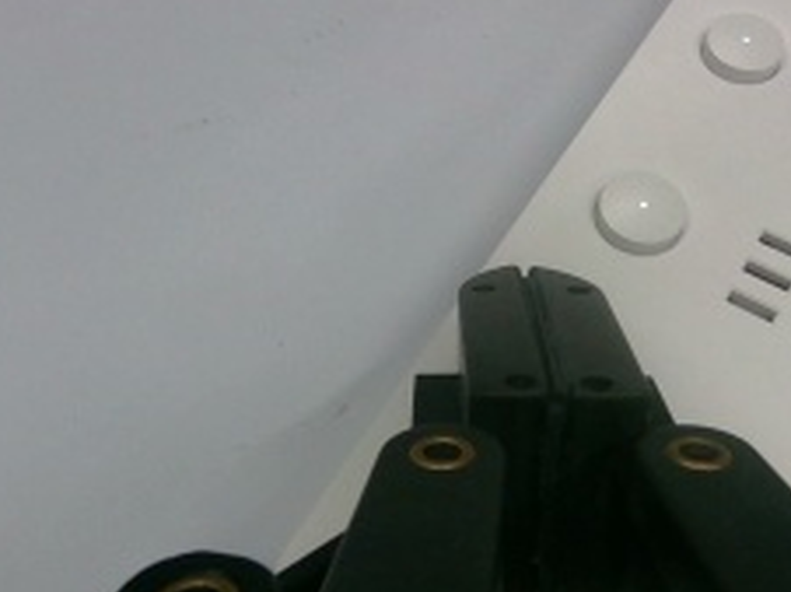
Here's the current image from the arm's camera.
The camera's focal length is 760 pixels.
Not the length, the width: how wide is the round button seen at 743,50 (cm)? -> 1.5 cm
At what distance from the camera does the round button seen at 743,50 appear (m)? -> 0.137 m
